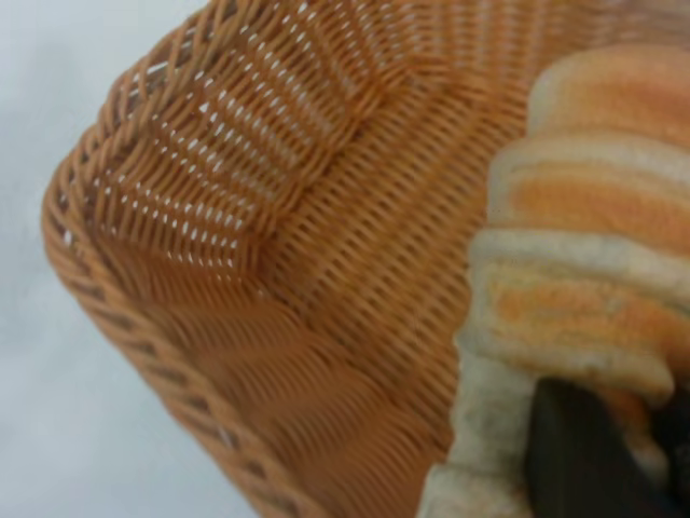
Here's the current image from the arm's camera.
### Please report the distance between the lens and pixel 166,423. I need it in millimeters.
294 mm

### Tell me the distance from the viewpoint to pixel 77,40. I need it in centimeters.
37.3 cm

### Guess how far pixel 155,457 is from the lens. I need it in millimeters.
291 mm

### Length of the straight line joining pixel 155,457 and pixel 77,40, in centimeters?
23.6 cm

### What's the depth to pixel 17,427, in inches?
12.3 in

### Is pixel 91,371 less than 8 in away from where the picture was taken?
Nope

